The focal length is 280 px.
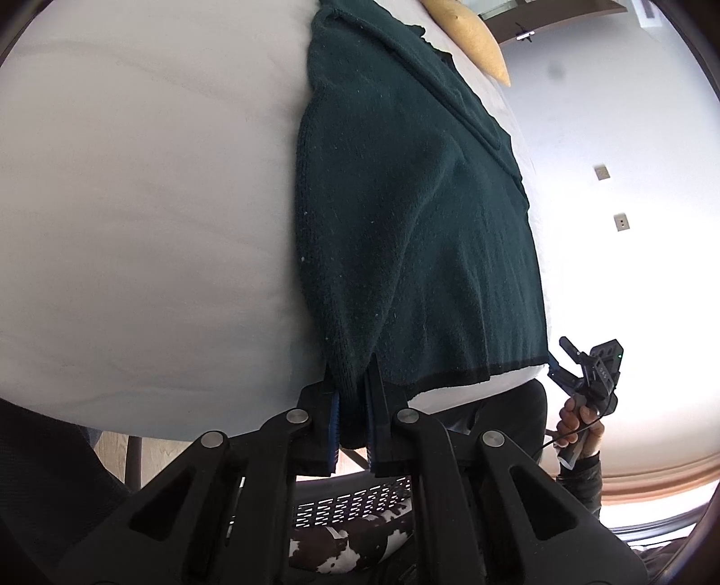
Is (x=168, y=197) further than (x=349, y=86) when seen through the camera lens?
No

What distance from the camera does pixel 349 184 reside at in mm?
152

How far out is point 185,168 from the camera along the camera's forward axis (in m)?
0.100

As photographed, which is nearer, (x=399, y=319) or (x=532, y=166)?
(x=399, y=319)

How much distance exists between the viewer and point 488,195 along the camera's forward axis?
0.299 meters

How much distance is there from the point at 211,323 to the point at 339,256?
69 mm

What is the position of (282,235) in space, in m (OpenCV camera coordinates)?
(-0.033, -0.025, 0.126)

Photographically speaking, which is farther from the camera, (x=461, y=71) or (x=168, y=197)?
(x=461, y=71)

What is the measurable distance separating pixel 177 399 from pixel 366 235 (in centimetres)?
12.4

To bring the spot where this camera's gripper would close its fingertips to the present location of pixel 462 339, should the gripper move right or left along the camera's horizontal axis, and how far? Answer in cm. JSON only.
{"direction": "right", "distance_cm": 7.9}

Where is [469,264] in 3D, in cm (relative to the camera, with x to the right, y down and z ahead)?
(9.8, -2.1, 22.1)

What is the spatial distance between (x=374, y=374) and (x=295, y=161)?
114 millimetres

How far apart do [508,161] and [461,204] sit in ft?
0.934

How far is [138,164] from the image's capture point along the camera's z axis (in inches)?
3.32

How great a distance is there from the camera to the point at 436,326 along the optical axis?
17.9 cm

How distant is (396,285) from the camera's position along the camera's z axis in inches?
6.10

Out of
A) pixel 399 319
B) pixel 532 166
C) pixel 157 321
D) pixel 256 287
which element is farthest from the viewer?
pixel 532 166

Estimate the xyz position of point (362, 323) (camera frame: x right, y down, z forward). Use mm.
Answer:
(4, 16, 132)

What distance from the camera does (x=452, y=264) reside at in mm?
203

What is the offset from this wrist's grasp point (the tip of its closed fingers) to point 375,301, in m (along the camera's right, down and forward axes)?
(0.011, -0.028, 0.009)

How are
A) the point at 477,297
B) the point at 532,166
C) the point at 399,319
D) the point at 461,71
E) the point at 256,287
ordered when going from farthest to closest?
1. the point at 532,166
2. the point at 461,71
3. the point at 477,297
4. the point at 399,319
5. the point at 256,287

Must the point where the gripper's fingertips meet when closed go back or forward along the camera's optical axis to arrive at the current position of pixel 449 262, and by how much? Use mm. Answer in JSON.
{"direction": "forward", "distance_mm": 72}

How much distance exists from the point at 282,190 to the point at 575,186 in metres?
2.105

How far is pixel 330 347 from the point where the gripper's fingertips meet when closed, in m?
0.019

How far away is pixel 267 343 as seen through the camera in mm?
113

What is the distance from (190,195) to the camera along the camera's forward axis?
10.1 cm

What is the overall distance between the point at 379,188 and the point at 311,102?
7.2 cm
